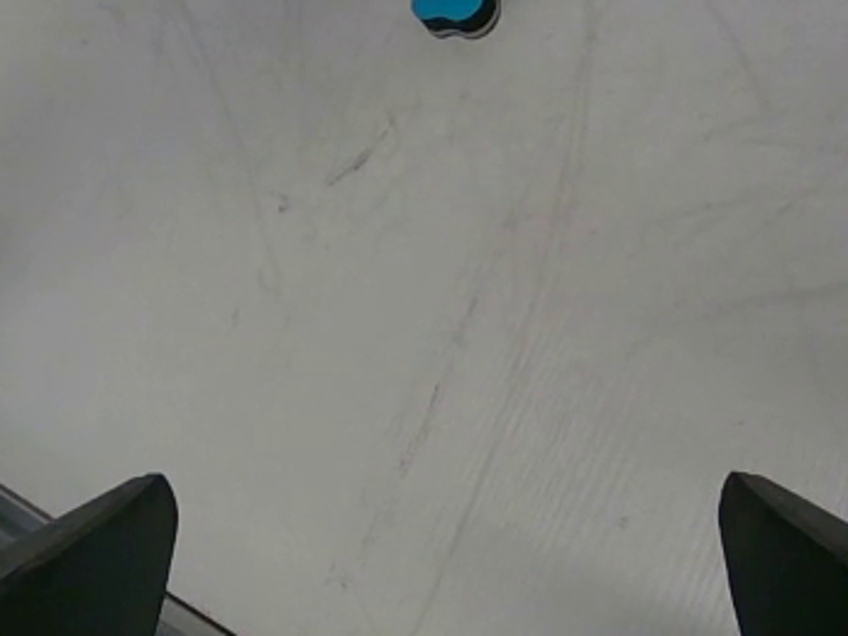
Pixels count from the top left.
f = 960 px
1. By how much should the gripper move forward to bring its tips level with the blue eraser at (458, 3)? Report lengths in millimeters. Tell me briefly.
351 millimetres from the fingertips.
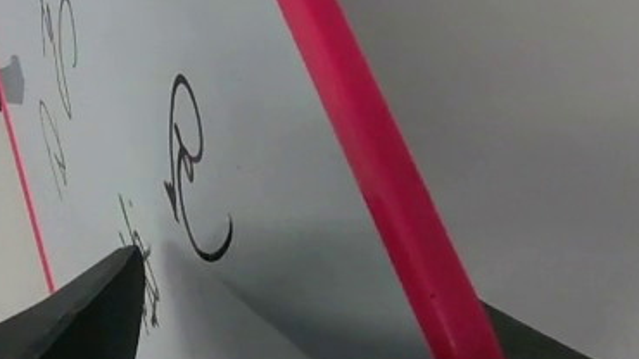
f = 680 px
2. By how much should the gripper move forward to bring its tips level with the whiteboard at (163, 14)? Report lengths in millimeters. Tell me briefly.
32 millimetres from the fingertips.
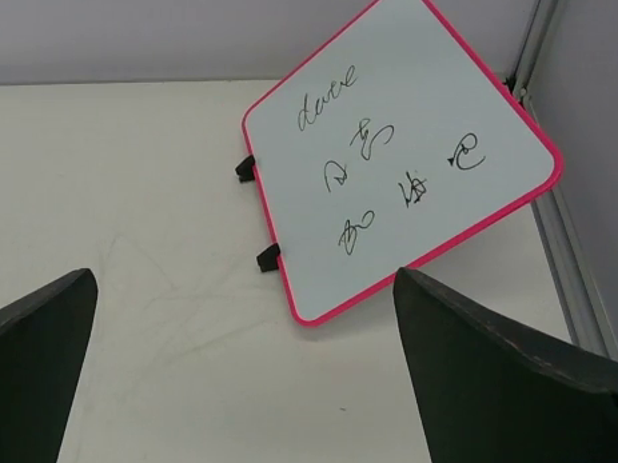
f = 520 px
3. By how much should the gripper move forward to bring its tips level with the whiteboard at (393, 147)? Report lengths in millimeters. Tell me briefly.
306 millimetres from the fingertips.
